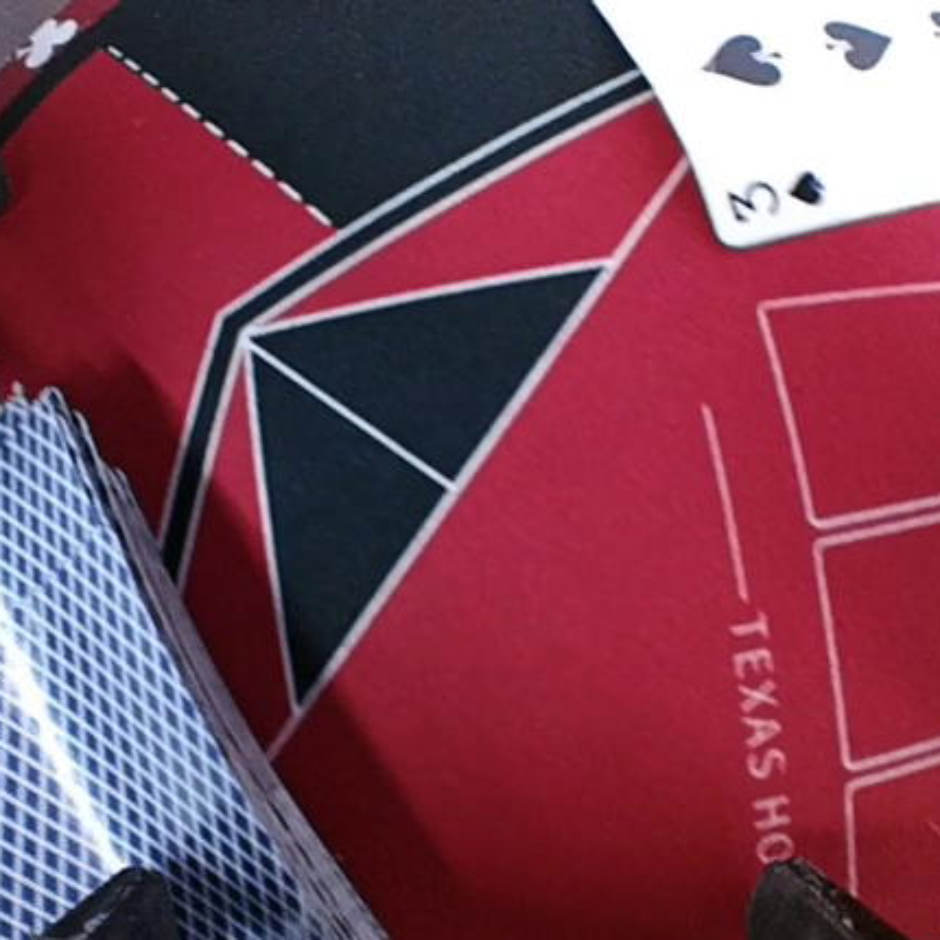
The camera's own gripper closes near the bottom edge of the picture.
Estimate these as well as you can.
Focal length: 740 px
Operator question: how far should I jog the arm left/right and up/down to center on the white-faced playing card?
6.0 cm right, 10.9 cm up

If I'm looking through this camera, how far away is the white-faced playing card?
10.1 cm

